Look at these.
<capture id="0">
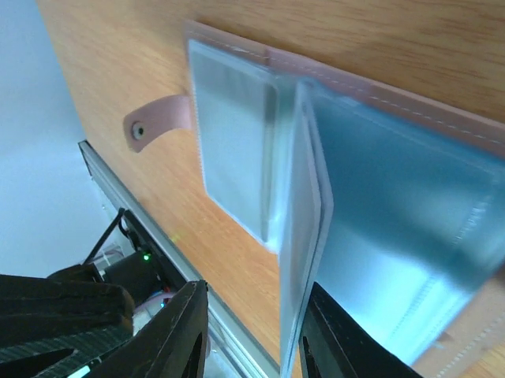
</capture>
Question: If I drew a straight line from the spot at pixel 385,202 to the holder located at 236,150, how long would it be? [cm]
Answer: 7.4

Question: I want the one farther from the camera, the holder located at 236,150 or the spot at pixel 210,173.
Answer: spot at pixel 210,173

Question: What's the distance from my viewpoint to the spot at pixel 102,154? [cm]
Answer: 46.4

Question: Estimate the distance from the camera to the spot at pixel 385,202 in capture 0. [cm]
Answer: 9.5

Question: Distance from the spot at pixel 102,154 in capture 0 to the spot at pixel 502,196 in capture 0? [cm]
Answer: 48.7

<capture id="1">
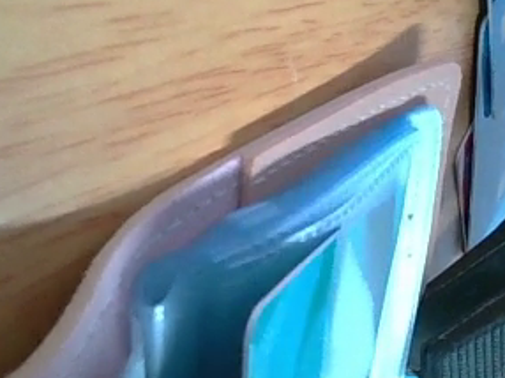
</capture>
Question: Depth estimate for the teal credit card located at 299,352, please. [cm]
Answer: 9.3

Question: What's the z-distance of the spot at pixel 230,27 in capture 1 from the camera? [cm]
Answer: 7.6

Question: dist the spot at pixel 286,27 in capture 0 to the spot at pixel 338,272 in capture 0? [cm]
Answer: 9.6

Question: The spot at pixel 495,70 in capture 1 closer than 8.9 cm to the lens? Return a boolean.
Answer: False

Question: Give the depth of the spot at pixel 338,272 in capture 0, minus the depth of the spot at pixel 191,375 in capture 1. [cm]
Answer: 5.1

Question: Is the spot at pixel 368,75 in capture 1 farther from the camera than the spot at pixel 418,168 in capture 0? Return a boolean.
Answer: True

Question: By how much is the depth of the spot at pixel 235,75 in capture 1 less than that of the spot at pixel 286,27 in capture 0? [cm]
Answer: 2.5

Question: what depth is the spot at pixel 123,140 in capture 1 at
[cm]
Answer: 6.6

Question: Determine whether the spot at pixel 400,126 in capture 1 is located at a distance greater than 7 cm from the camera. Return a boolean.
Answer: True

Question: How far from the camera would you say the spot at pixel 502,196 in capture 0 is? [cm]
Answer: 7.0

